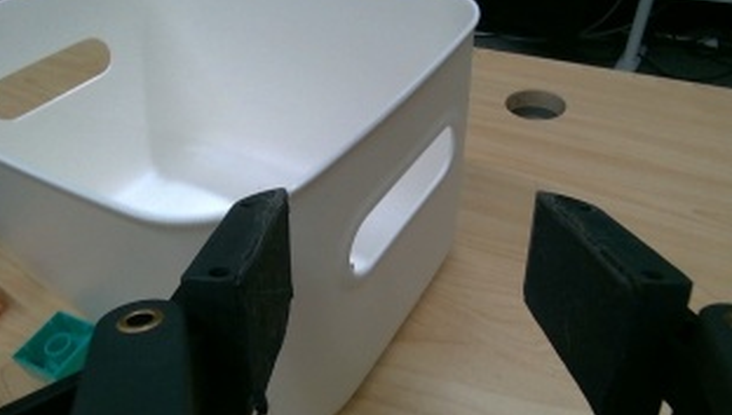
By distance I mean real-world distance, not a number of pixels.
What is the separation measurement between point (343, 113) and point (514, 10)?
1709 millimetres

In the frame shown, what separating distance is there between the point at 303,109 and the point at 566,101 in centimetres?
23.1

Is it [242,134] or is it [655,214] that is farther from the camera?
[242,134]

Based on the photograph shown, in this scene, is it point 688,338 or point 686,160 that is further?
point 686,160

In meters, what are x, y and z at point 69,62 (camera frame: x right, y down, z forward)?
(-0.339, -0.166, 0.582)

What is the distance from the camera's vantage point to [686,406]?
6.7 centimetres

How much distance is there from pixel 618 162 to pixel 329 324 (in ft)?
0.903

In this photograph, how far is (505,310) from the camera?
0.280 metres

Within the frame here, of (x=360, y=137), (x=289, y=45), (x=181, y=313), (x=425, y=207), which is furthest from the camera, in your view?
(x=289, y=45)

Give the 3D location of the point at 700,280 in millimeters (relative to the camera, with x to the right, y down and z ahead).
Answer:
(187, 41, 283)

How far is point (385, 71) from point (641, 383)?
236 mm

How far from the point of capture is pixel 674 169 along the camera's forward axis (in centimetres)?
35.5

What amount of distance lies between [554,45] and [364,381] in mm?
1893

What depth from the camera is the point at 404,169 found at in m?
0.192

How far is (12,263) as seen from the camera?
0.341 metres

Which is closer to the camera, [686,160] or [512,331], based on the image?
[512,331]

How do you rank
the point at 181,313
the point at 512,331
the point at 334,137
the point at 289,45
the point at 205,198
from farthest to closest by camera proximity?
1. the point at 205,198
2. the point at 334,137
3. the point at 289,45
4. the point at 512,331
5. the point at 181,313

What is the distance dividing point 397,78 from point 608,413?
0.760 ft

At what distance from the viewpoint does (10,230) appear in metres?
0.235

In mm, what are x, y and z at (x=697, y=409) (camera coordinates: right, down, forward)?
(43, 26, 64)

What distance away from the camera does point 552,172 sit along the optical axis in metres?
0.364

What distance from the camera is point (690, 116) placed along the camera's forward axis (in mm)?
401

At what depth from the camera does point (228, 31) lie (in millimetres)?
336
